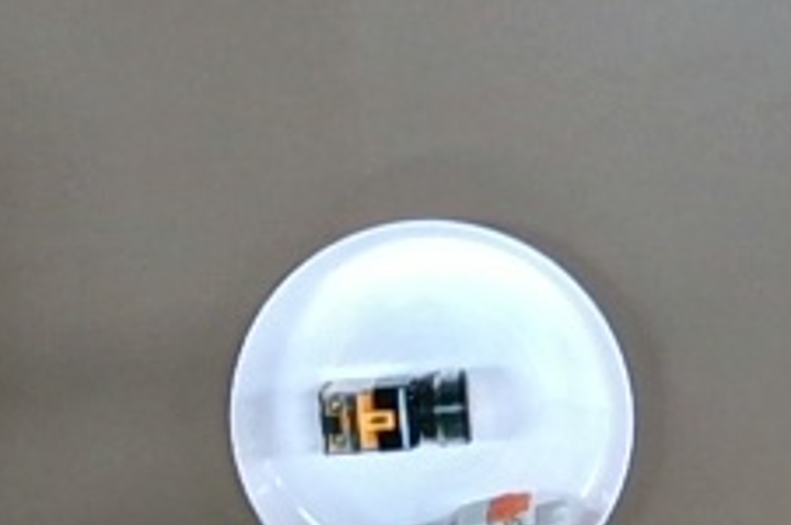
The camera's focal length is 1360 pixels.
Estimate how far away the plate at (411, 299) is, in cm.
62.4
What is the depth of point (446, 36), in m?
0.613
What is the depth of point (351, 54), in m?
0.616
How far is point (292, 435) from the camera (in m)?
0.632
